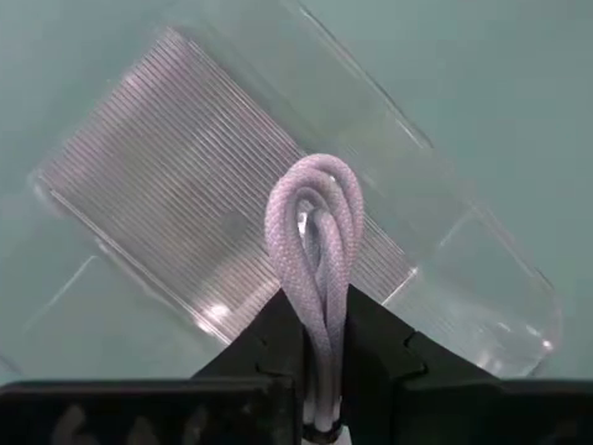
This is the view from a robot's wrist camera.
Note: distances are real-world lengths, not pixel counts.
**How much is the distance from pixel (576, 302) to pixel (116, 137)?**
30.2 cm.

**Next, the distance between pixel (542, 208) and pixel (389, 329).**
22.4 cm.

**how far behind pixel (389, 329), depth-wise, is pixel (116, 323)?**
15.5 cm.

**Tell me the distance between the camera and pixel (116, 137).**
21.4 cm.

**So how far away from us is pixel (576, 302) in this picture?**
26.5 cm.

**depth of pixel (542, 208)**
25.2 cm.

